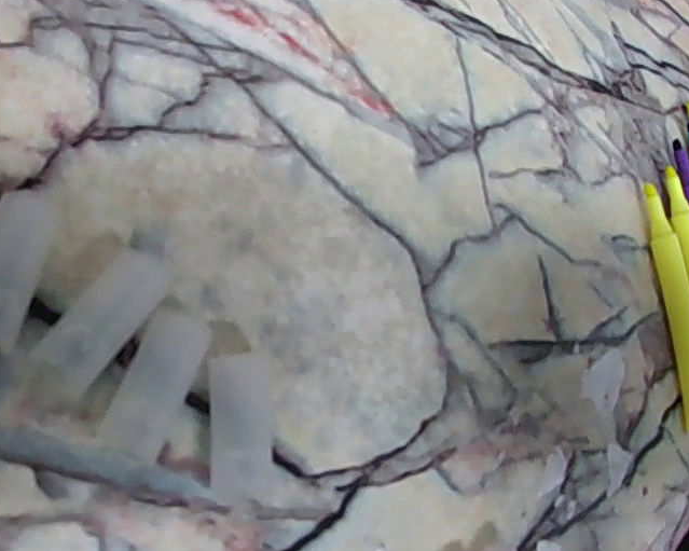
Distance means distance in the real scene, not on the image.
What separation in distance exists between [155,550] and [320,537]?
48 mm

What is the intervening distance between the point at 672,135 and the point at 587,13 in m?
0.09

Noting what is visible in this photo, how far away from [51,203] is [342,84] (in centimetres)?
10.5

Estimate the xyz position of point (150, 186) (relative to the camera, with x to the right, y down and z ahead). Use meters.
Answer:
(-0.050, -0.024, 0.182)

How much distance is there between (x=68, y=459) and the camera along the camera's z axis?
6.12 inches

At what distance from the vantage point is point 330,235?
0.21 metres

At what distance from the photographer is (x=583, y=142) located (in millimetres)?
308

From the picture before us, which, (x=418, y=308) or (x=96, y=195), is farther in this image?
(x=418, y=308)

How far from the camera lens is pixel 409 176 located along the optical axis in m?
0.24

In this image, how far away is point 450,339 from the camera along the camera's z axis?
0.23 metres

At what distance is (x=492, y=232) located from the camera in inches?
10.05

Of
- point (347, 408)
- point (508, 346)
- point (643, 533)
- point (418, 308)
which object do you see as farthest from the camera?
point (643, 533)

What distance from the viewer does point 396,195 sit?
23.1cm

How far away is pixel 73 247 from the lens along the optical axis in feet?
0.55

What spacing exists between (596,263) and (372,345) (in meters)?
0.13

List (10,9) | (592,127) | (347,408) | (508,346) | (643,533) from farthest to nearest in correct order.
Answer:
(592,127) → (643,533) → (508,346) → (347,408) → (10,9)

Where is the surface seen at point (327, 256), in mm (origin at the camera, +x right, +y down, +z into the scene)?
(-5, -6, 210)

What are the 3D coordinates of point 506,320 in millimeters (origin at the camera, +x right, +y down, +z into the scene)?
(58, 15, 250)

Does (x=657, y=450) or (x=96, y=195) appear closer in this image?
(x=96, y=195)

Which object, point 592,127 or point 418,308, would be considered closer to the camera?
point 418,308

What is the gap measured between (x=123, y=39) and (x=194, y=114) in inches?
1.16

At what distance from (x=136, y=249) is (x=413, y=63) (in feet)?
0.43

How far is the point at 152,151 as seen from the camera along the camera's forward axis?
185mm
